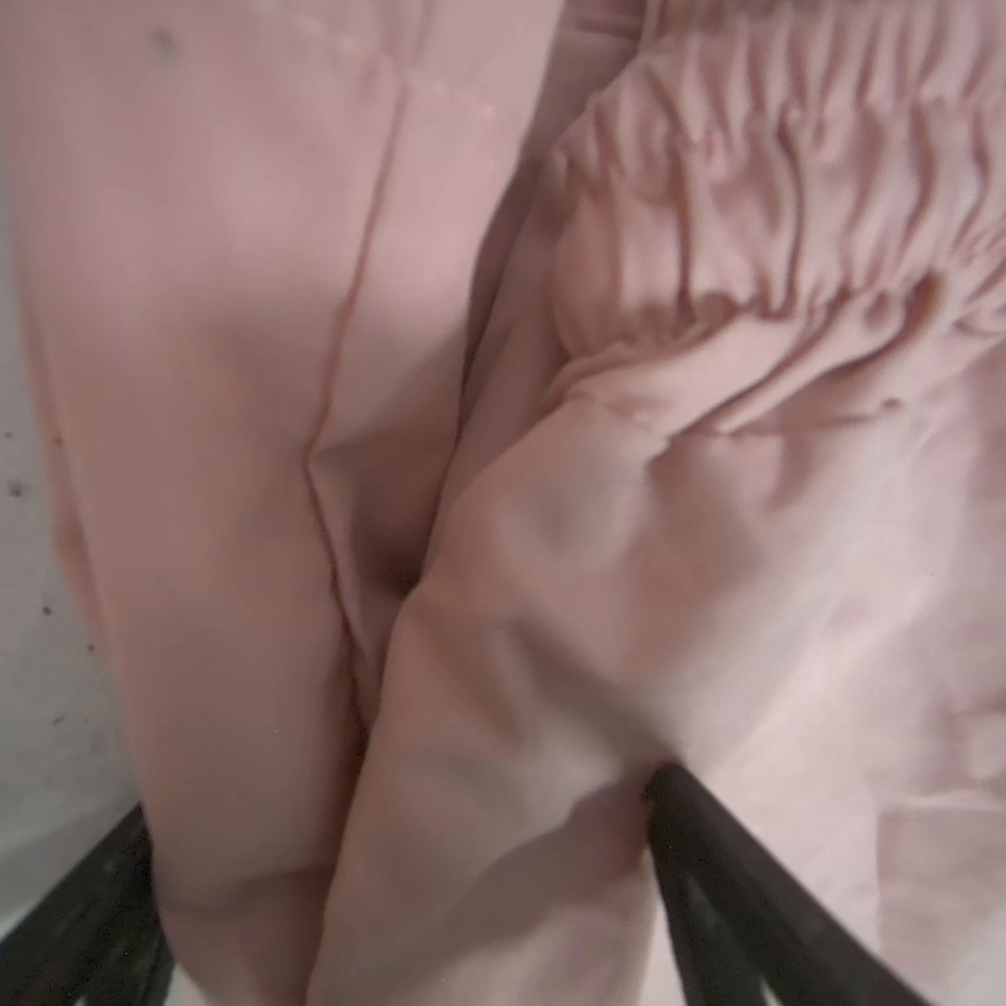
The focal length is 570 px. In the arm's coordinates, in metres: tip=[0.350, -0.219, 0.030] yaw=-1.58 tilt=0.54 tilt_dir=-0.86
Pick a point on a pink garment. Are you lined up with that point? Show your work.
Pink garment: pixel (894, 563)
Where the gripper would land: (426, 812)
Offset right in the picture ≈ 0.077 m
Offset up in the picture ≈ 0.038 m
Picture right, in the arm's axes = (cos(yaw), sin(yaw)) = (cos(-1.58), sin(-1.58)) = (-0.009, -1.000)
Picture up, in the arm's axes = (-sin(yaw), cos(yaw)) = (1.000, -0.009)
Move = offset right × picture right + offset up × picture up = 0.077 × (-0.009, -1.000) + 0.038 × (1.000, -0.009) = (0.037, -0.077) m
New position = tip + move = (0.350, -0.219) + (0.037, -0.077) = (0.387, -0.296) m
Distance to move = √(0.037² + (-0.077)²) = 0.085 m
Lined up (within 0.02 m)? 0.085 ≥ 0.02, so no
